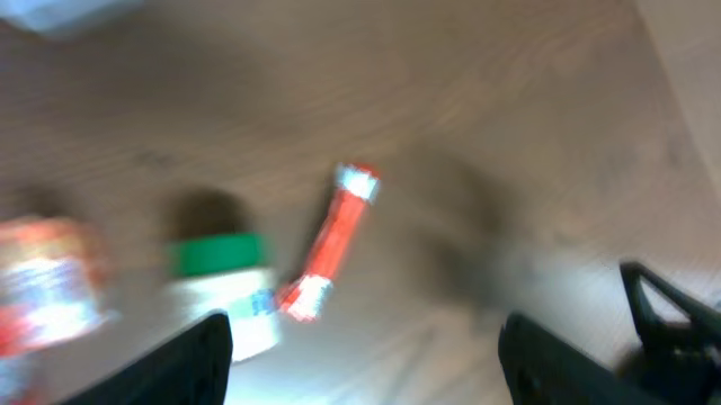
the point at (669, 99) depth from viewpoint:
25 inches
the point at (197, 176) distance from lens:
12 inches
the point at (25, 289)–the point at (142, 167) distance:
4 inches
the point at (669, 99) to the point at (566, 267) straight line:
16 inches
